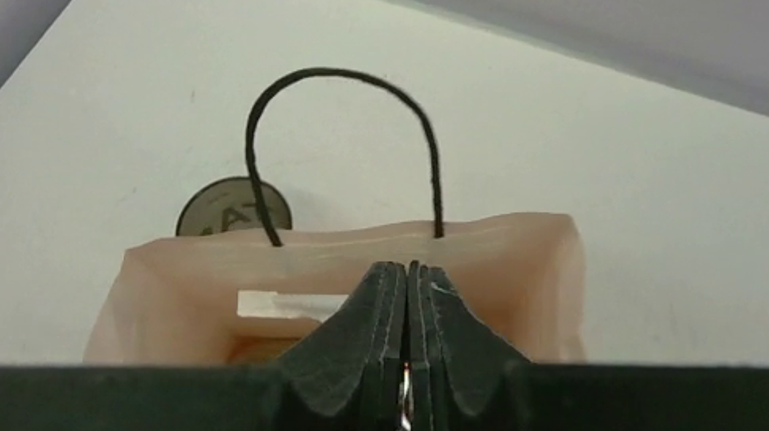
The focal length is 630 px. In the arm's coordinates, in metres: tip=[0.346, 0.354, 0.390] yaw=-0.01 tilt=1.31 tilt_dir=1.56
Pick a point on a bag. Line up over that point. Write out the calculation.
Bag: at (224, 298)
Where the gripper would land: (400, 400)
Error right in the picture ≈ -0.095 m
Error up in the picture ≈ 0.034 m
Picture right, in the arm's axes = (cos(yaw), sin(yaw)) = (cos(-0.01), sin(-0.01)) = (1.000, -0.010)
Picture up, in the arm's axes = (-sin(yaw), cos(yaw)) = (0.010, 1.000)
Move = error right * picture right + error up * picture up = -0.095 * (1.000, -0.010) + 0.034 * (0.010, 1.000) = (-0.095, 0.035) m
Goal = tip + move = (0.346, 0.354) + (-0.095, 0.035) = (0.251, 0.389) m
Length of the move = sqrt((-0.095)^2 + 0.035^2) = 0.101 m
Lined up before the move (within 0.02 m)? 0.101 >= 0.02, so no
